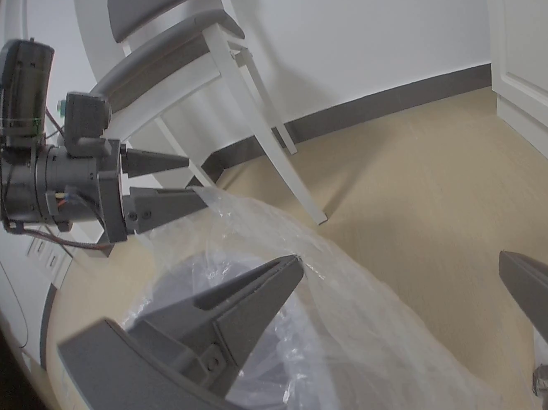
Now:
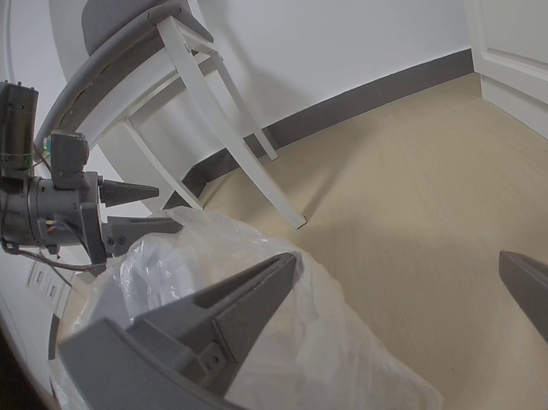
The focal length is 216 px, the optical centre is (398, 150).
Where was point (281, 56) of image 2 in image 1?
[308, 56]
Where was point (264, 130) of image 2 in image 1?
[286, 125]
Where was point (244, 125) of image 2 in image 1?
[269, 118]
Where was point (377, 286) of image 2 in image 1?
[391, 280]
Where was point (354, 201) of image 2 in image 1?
[372, 202]
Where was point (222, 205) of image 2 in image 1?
[241, 191]
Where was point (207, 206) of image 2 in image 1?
[228, 191]
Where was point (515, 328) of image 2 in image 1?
[505, 325]
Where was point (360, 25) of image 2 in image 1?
[386, 33]
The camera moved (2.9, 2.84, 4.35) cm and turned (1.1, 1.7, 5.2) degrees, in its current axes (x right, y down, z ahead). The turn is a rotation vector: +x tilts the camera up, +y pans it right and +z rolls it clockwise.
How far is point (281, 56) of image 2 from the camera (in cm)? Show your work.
Same point in image 1: (308, 56)
Lens distortion: too large to triangulate
Estimated depth ~ 57.9 cm
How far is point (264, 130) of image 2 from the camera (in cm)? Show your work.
Same point in image 1: (286, 125)
Lens distortion: too large to triangulate
Estimated depth ~ 66.8 cm
